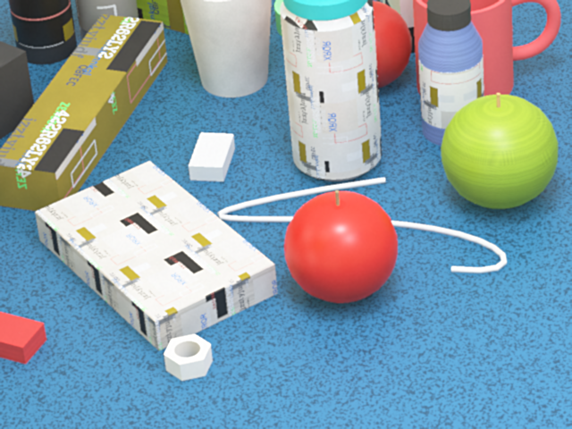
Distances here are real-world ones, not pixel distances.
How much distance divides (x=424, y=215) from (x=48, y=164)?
257mm

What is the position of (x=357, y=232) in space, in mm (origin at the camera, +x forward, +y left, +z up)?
(1456, -44, -11)

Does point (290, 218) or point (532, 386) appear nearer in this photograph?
point (532, 386)

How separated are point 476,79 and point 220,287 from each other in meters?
0.255

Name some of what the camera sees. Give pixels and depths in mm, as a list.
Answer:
- block (212, 157): 1615 mm

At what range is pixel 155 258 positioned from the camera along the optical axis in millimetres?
1507

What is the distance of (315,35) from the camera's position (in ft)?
5.018

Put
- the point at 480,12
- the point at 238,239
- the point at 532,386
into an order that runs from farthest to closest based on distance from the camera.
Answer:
1. the point at 480,12
2. the point at 238,239
3. the point at 532,386

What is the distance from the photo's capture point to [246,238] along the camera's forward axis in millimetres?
1560

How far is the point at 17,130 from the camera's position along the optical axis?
5.314 feet

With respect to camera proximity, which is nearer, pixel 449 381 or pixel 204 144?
pixel 449 381

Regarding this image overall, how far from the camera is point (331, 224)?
1.458 m

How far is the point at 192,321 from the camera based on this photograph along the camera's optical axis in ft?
4.837

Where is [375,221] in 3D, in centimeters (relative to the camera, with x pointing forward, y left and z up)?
(146.5, -5.6, -0.4)

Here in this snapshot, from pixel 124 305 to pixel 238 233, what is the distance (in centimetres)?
11.3

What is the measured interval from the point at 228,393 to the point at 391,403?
0.101 m

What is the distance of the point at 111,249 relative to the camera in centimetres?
151.8

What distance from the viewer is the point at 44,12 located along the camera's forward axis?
172.9 centimetres
